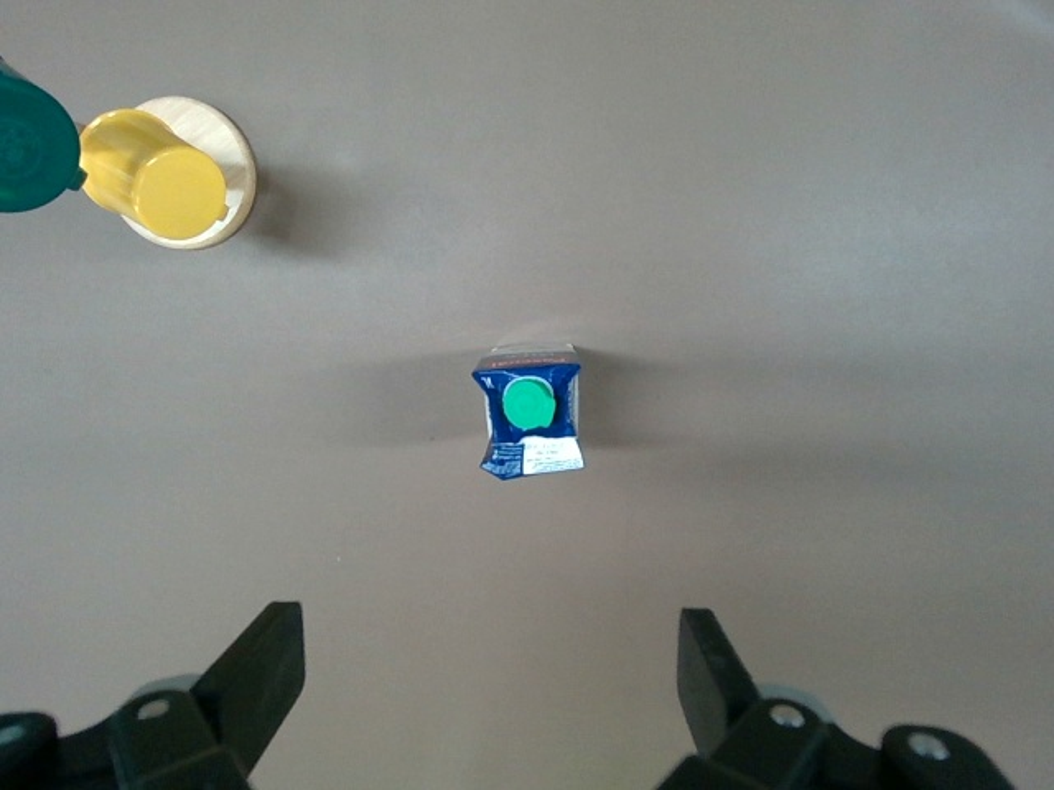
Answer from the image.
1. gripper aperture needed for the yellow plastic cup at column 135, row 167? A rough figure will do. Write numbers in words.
sixty-five millimetres
